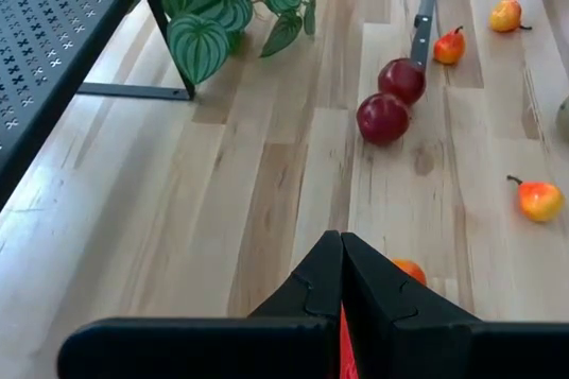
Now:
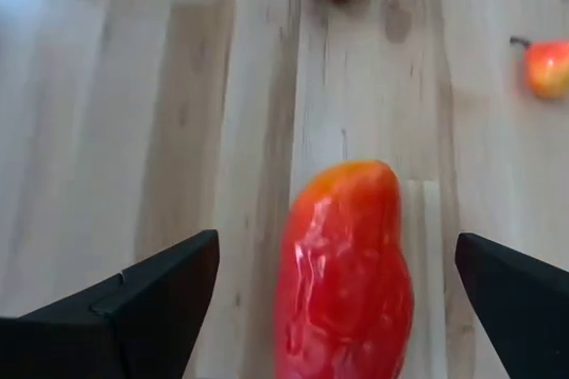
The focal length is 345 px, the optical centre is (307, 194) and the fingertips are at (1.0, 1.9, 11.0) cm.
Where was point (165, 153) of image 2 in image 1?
[253, 246]
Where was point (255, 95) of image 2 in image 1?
[320, 208]
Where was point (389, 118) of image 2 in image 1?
[417, 230]
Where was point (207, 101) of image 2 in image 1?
[286, 210]
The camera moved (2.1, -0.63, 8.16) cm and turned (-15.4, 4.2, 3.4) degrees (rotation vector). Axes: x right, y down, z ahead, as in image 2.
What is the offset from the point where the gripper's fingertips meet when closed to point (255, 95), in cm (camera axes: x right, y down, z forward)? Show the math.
Same point in image 1: (320, 208)
Lens distortion: small
Corrected for the turn = (320, 208) rotated by (15.4, -4.2, -3.4) degrees = (293, 114)
Shift in x = 293 - 255 = 38 px
Pixels from centre = 293 - 307 = -14 px
Depth = (focal length * move right - pixels from centre * move ahead) / shift = (345 * 2.1 - (-14) * 8.16) / 38 = (724.5 - (-114.24)) / 38 = 838.74 / 38 = 22.1 cm
Right of the camera = (x - centre x) * depth / focal length = (255 - 307) * 22.1 / 345 = -3.3 cm
Down from the camera = (y - centre y) * depth / focal length = (95 - 194) * 22.1 / 345 = -6.3 cm
Offset = (right, down, depth) - fingertips = (-3.3, -6.3, 22.1) - (1.0, 1.9, 11.0) = (-4.3, -8.2, 11.1) cm
Would the fingertips close on that exact spot? no
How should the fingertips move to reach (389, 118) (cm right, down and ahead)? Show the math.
Same point in image 1: (417, 230)
Lens distortion: small
Corrected for the turn = (417, 230) rotated by (15.4, -4.2, -3.4) degrees = (390, 131)
Shift in y = 131 - 118 = 13 px
Pixels from centre = 131 - 194 = -63 px
Depth = (focal length * move down - pixels from centre * move ahead) / shift = (345 * (-0.63) - (-63) * 8.16) / 13 = (-217.35 - (-514.08)) / 13 = 296.73 / 13 = 22.8 cm
Right of the camera = (x - centre x) * depth / focal length = (389 - 307) * 22.8 / 345 = 5.4 cm
Down from the camera = (y - centre y) * depth / focal length = (118 - 194) * 22.8 / 345 = -5.0 cm
Offset = (right, down, depth) - fingertips = (5.4, -5.0, 22.8) - (1.0, 1.9, 11.0) = (4.4, -6.9, 11.8) cm
Would the fingertips close on that exact spot? no
